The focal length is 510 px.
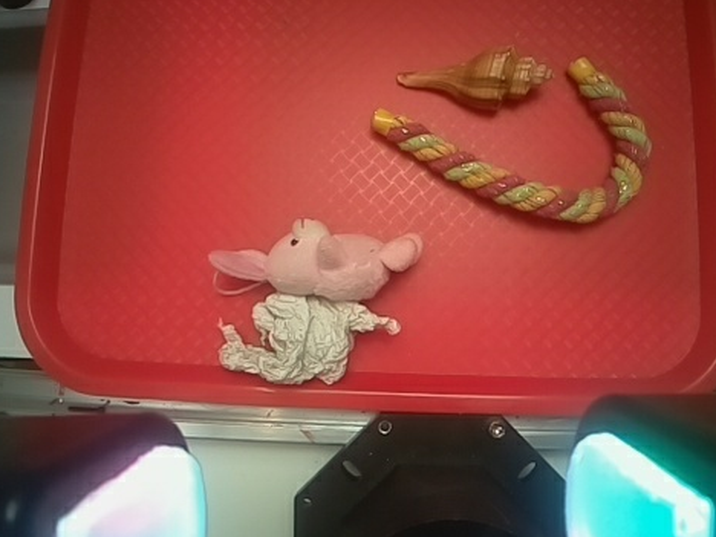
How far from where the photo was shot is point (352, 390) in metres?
0.282

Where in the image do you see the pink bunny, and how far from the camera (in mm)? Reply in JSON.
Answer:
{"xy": [323, 262], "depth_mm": 260}

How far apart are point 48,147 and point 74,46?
0.071 meters

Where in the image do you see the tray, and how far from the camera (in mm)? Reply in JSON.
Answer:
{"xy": [181, 66], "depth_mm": 319}

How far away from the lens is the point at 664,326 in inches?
11.32

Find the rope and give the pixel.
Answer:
(528, 198)

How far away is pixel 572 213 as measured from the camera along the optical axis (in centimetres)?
27.6

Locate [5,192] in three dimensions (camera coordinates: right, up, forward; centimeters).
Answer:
(-23.3, 5.0, 32.3)

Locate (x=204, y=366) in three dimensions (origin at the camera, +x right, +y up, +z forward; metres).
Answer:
(-0.091, -0.058, 0.301)

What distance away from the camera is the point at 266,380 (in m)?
0.272

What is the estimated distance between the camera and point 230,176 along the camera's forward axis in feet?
1.019

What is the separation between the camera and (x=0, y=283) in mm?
318

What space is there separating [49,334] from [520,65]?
12.67 inches

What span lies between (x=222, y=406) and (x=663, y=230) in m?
0.280

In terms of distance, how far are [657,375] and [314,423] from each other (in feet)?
0.663

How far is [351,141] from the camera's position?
0.307m

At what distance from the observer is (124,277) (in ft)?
1.018
